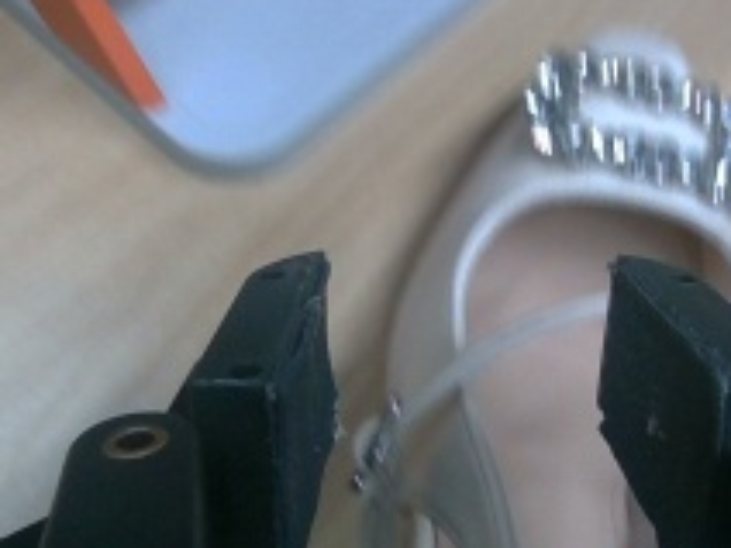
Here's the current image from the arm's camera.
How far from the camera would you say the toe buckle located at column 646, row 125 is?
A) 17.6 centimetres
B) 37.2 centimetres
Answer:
A
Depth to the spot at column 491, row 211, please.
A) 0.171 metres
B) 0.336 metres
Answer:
A
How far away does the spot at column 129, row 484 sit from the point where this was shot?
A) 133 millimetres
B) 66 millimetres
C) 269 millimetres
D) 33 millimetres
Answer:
B
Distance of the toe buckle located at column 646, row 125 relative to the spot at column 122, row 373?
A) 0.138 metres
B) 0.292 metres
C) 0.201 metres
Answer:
A
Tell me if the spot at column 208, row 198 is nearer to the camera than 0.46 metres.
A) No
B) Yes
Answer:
B
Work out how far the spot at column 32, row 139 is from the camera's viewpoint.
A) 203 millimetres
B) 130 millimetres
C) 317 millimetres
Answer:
A
